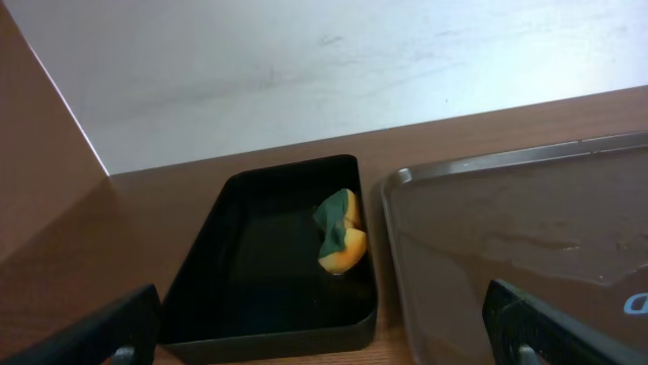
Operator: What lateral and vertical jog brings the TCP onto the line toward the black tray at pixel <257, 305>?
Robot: Slide 6.4 centimeters to the left and 17.1 centimeters down.
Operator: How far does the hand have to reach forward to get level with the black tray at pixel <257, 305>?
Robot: Looks like 16.0 centimeters.
